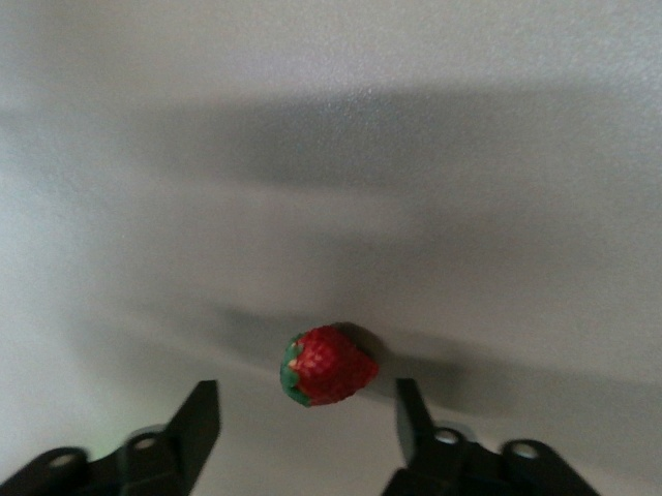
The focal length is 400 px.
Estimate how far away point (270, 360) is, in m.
0.194
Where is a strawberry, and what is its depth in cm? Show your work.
Pixel: (325, 365)
Edges: (295, 401), (350, 339)
Size in pixels = √((350 - 295)² + (401 - 339)²) = 83 px
Real size ≈ 3.2 cm
Distance from the camera = focal length × real size / size in pixels = 400 × 3.2 / 83 = 15.4 cm
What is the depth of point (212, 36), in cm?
15.3
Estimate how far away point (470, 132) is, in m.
0.125
